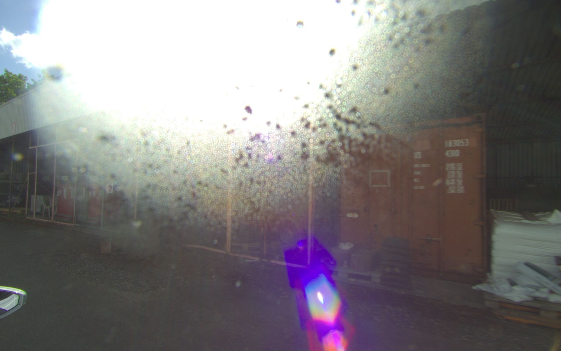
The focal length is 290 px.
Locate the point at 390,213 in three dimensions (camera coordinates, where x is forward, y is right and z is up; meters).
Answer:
(5.20, 1.99, -0.57)

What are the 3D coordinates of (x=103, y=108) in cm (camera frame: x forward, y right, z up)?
(932, -576, 226)

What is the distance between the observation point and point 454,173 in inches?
185

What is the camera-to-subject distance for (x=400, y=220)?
16.7 feet

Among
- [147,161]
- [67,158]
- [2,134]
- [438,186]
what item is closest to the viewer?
[438,186]

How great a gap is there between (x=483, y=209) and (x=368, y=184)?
5.90 feet

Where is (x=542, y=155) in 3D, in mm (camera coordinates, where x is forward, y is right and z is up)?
(14246, 12981, 1199)

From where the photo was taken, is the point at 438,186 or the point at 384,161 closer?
the point at 438,186

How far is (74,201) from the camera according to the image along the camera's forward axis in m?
11.5

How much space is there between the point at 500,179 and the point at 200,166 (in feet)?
75.7

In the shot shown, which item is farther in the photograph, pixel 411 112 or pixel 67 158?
pixel 67 158

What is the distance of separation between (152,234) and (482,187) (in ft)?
20.6

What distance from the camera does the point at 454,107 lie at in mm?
11401

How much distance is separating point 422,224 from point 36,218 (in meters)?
15.6

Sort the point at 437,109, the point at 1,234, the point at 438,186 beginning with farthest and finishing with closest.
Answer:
the point at 437,109
the point at 1,234
the point at 438,186

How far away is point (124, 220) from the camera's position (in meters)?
12.5

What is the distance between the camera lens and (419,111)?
39.6ft

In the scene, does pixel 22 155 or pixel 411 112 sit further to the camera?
pixel 22 155

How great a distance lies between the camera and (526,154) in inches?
574

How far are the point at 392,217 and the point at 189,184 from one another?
496 centimetres

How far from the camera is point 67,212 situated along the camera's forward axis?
461 inches

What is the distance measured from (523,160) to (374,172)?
14.1 meters

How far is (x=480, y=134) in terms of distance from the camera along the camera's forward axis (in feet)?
14.8
